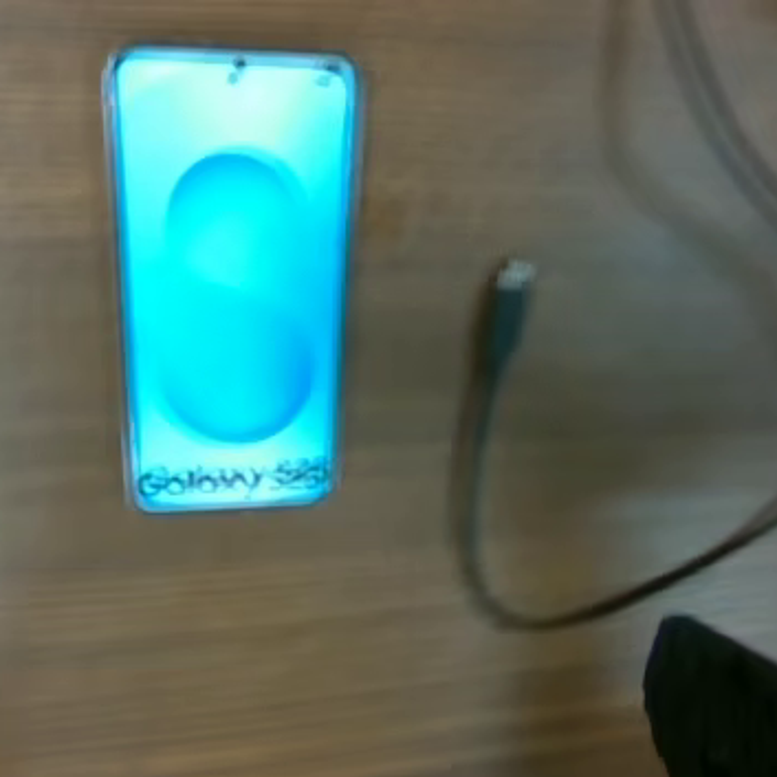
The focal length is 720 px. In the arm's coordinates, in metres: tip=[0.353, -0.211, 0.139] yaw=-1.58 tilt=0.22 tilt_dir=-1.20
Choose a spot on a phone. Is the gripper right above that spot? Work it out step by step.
Phone: pixel (230, 119)
Where the gripper would land: (217, 337)
Gap right in the image ≈ 0.005 m
Gap up in the image ≈ 0.065 m
Image right, in the arm's axes = (cos(yaw), sin(yaw)) = (cos(-1.58), sin(-1.58)) = (-0.009, -1.000)
Image up, in the arm's axes = (-sin(yaw), cos(yaw)) = (1.000, -0.009)
Move = gap right × image right + gap up × image up = 0.005 × (-0.009, -1.000) + 0.065 × (1.000, -0.009) = (0.065, -0.006) m
New position = tip + move = (0.353, -0.211) + (0.065, -0.006) = (0.418, -0.217) m
Distance to move = √(0.065² + (-0.006)²) = 0.065 m
Lined up (within 0.02 m)? 0.065 ≥ 0.02, so no
